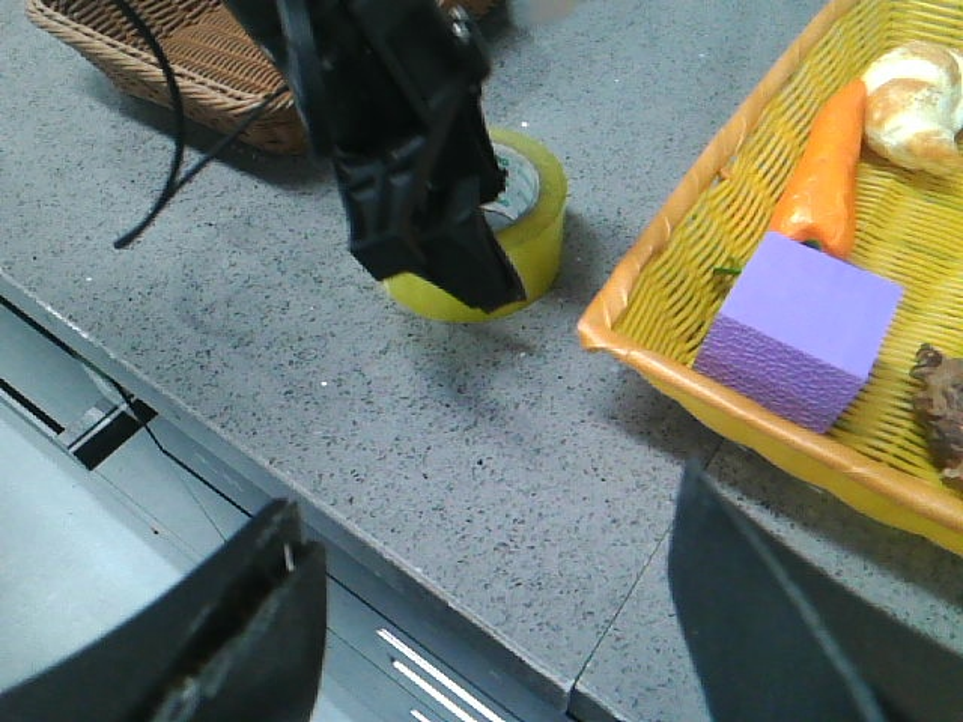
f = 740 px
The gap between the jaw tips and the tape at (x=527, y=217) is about 278 mm.
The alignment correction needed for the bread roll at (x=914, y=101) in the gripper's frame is 237 mm right and 51 mm up.
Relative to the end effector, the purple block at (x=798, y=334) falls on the right.
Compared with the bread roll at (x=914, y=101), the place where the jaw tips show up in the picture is lower.
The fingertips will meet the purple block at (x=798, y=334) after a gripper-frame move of 122 mm right, 29 mm down and 178 mm forward.
